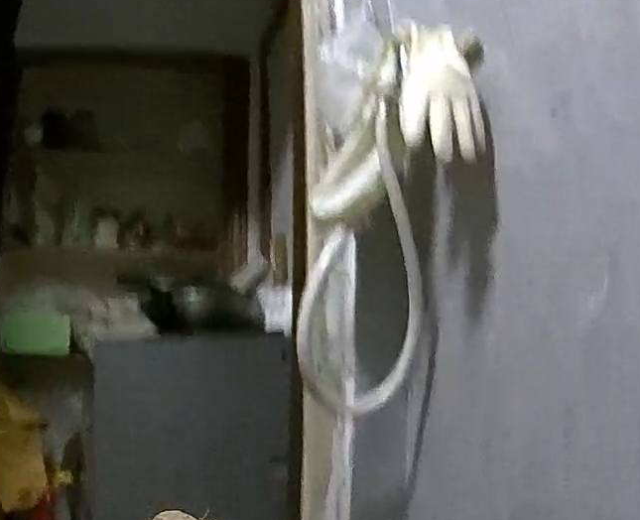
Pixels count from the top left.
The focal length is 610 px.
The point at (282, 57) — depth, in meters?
About 2.020 m from the camera.
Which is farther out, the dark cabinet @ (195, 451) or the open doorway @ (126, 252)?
The open doorway, I'd say.
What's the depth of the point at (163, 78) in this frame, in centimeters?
It's 231.3 cm away.
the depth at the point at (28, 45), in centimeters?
About 211.5 cm from the camera.
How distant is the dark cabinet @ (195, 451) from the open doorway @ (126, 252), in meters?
Just about 1.126 m.
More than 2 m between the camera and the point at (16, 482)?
No.
